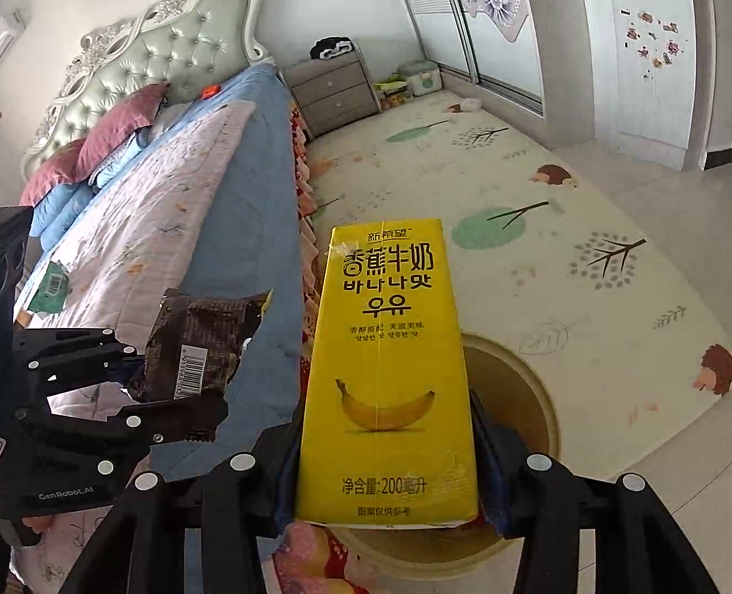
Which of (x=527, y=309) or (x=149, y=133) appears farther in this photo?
(x=149, y=133)

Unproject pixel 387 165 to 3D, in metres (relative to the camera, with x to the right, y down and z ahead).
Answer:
(0.080, -0.513, 1.243)

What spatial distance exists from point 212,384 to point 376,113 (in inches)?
73.52

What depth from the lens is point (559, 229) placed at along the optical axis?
772mm

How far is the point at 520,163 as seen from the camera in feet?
3.273

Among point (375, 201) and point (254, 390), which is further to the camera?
point (375, 201)

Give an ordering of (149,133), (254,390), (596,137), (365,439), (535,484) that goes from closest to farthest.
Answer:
(535,484), (365,439), (254,390), (596,137), (149,133)

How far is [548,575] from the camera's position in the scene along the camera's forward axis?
3.7 centimetres

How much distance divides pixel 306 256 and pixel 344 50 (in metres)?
1.323

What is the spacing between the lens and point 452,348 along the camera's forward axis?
9.9 centimetres

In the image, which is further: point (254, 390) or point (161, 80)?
point (161, 80)

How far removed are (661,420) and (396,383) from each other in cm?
65.8

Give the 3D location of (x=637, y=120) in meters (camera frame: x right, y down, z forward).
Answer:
(0.901, -0.622, 0.747)

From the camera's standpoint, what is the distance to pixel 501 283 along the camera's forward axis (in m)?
0.737

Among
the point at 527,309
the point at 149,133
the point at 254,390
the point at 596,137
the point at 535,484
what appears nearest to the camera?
the point at 535,484

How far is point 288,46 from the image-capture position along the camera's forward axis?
1576mm

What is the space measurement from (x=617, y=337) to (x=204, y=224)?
2.501ft

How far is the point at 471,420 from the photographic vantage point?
8.4 cm

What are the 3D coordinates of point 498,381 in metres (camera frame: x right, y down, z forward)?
(0.170, 0.107, 0.399)

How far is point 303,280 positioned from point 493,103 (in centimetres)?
120.6

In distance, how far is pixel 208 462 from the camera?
23.7 cm

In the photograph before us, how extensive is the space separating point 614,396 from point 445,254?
1.963 feet

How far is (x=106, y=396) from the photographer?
0.588 feet
